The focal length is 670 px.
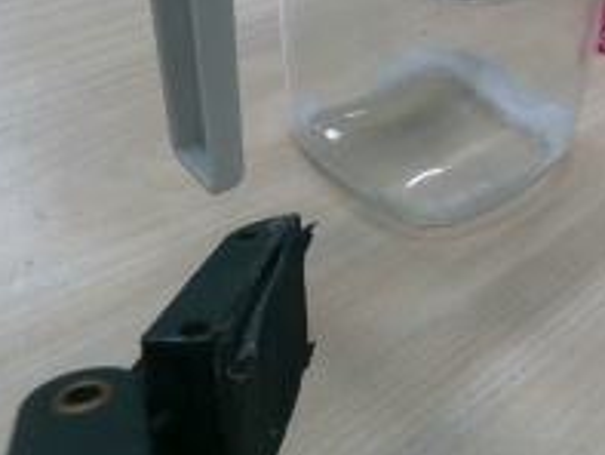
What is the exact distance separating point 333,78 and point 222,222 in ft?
0.157

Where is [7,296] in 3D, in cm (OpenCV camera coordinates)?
(-6.6, 1.6, 16.9)

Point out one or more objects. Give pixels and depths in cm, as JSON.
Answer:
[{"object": "jar", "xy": [440, 59], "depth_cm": 14.6}]

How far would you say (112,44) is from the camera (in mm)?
254

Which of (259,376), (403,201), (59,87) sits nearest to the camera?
(259,376)

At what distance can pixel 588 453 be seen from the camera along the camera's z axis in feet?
0.414

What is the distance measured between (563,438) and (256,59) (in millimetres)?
168

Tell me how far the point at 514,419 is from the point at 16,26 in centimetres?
22.7

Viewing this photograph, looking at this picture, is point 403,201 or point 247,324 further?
point 403,201

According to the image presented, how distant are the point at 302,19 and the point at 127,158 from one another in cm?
7.0

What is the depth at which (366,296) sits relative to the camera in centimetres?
16.1

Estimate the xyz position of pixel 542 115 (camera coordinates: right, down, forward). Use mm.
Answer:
(63, -30, 168)

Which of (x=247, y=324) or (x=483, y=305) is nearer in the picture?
(x=247, y=324)

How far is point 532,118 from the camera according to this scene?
0.167m

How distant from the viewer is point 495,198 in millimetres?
180

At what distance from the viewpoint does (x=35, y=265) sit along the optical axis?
176 mm

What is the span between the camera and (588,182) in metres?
0.185

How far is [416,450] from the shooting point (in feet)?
0.430
